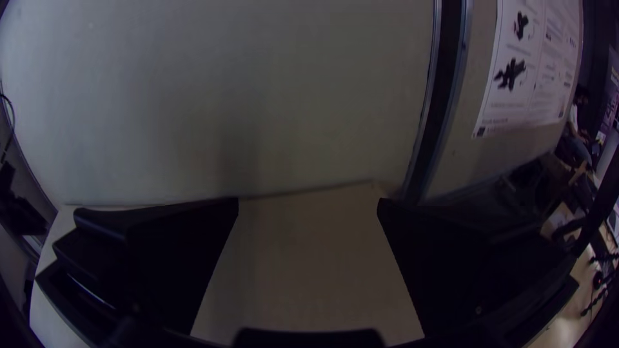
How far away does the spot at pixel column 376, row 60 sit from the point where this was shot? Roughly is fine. The camera is 40 cm from the spot at pixel column 376, row 60.
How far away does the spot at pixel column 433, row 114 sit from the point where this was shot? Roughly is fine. The camera is 48 cm from the spot at pixel column 433, row 114.
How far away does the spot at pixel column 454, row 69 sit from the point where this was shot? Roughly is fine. The camera is 42 cm from the spot at pixel column 454, row 69.
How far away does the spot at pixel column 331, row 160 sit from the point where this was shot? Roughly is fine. The camera is 52 cm from the spot at pixel column 331, row 160.
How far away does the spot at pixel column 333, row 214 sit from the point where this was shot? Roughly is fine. The camera is 48 cm from the spot at pixel column 333, row 214.
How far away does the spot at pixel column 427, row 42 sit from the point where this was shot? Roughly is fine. The camera is 38 cm from the spot at pixel column 427, row 42.
